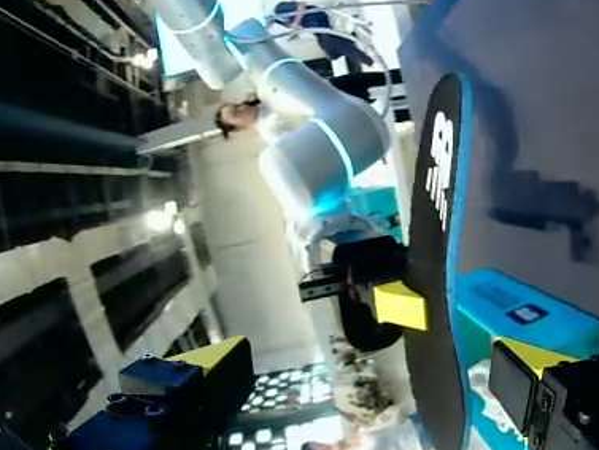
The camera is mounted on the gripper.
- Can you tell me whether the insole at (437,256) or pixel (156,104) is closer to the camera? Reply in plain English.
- Between the insole at (437,256) and pixel (156,104), the one closer to the camera is the insole at (437,256).
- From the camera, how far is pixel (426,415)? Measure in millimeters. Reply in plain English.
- From the lens, pixel (426,415) is about 214mm away.
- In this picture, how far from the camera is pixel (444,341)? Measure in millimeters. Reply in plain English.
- The camera is separated from pixel (444,341) by 164mm.
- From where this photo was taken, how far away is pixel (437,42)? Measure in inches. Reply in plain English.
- The depth of pixel (437,42) is 25.2in.
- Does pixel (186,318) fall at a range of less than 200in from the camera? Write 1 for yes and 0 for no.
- 0
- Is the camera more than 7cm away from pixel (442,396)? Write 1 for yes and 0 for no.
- 1
